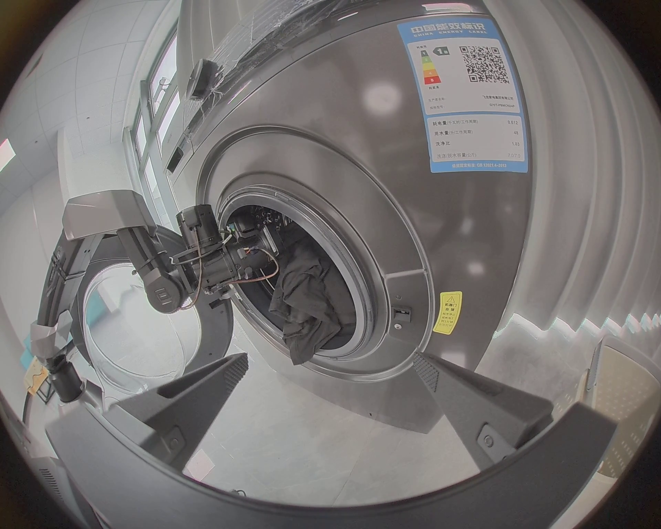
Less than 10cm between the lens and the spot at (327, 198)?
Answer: no
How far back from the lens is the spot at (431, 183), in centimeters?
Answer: 10.4cm
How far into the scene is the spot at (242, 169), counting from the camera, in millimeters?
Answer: 193mm
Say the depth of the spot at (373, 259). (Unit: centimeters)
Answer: 16.9cm
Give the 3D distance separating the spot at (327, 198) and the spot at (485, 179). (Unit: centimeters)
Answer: 12.6cm
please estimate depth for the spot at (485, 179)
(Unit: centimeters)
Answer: 8.4cm
